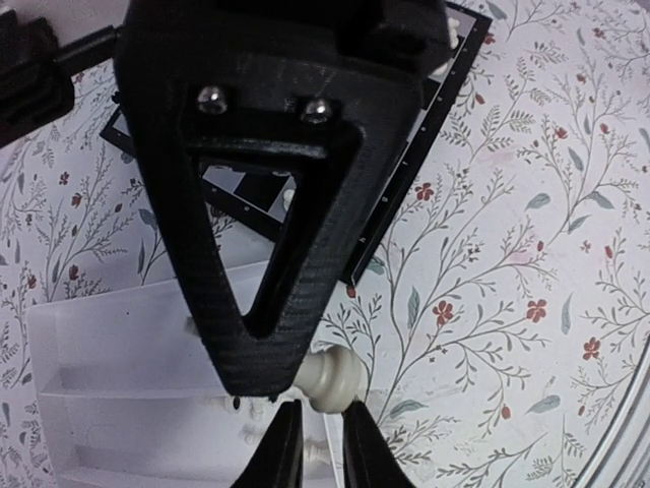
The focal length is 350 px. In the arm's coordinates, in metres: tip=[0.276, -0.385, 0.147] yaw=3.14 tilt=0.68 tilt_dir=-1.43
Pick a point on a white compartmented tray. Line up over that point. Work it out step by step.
White compartmented tray: pixel (129, 390)
Going straight down, the gripper lands at: (323, 414)
Offset right in the image ≈ -0.181 m
Offset up in the image ≈ -0.038 m (as if seen from straight overhead; perspective puts the point's pixel above the landing spot)
Image right, in the arm's axes = (cos(yaw), sin(yaw)) = (cos(3.14), sin(3.14)) = (-1.000, 0.002)
Image up, in the arm's axes = (-sin(yaw), cos(yaw)) = (-0.002, -1.000)
Move = offset right · image right + offset up · image up = -0.181 · (-1.000, 0.002) + (-0.038) · (-0.002, -1.000) = (0.181, 0.038) m
Target = tip + move = (0.276, -0.385) + (0.181, 0.038) = (0.457, -0.347) m
Length of the move = √(0.181² + 0.038²) = 0.185 m
Lined up already (within 0.02 m)? 0.185 ≥ 0.02, so no
